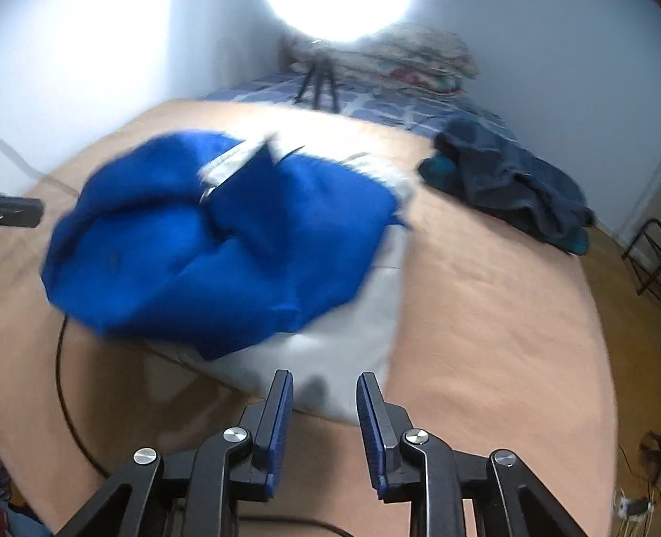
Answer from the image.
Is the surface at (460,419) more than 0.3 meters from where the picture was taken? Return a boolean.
False

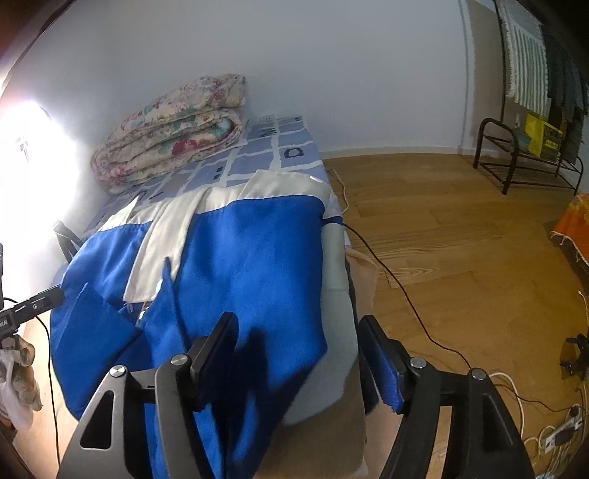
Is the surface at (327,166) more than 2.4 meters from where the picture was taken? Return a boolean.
False

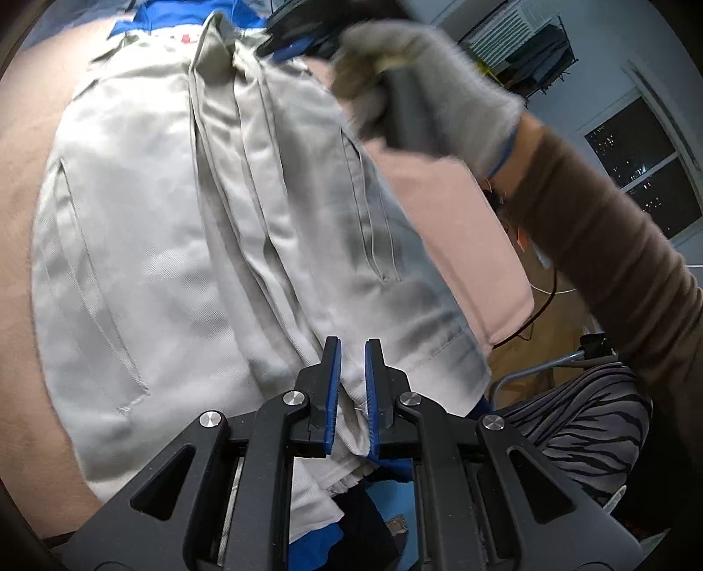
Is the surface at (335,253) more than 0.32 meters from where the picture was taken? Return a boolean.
False

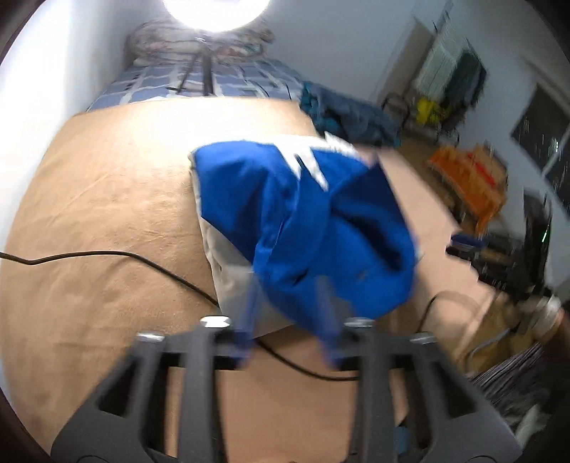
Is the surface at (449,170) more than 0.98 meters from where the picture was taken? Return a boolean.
True

